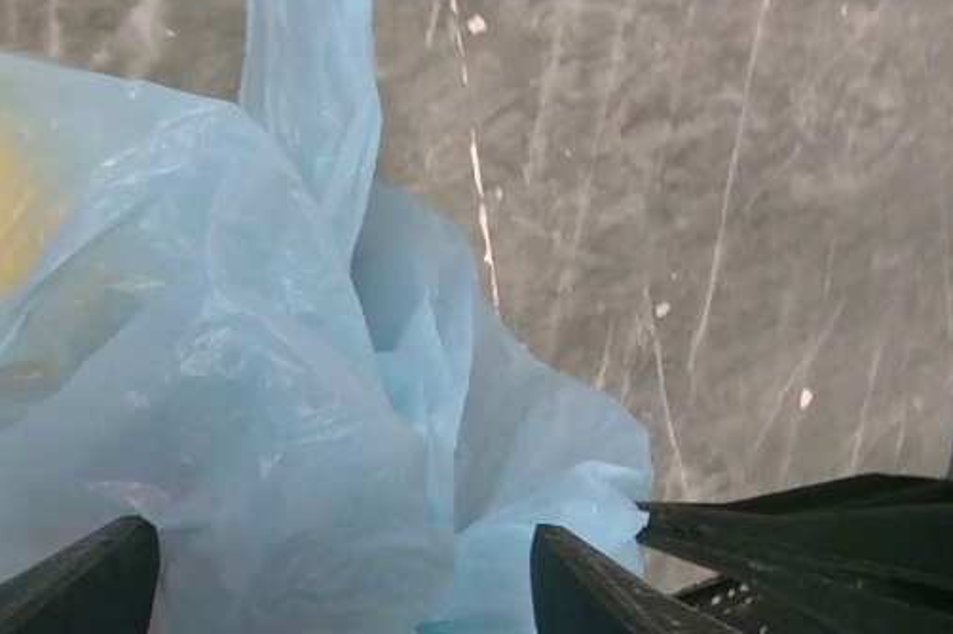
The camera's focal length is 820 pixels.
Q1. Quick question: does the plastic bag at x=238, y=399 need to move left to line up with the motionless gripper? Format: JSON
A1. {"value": false}

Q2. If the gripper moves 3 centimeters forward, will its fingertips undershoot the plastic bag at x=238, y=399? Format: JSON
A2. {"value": false}

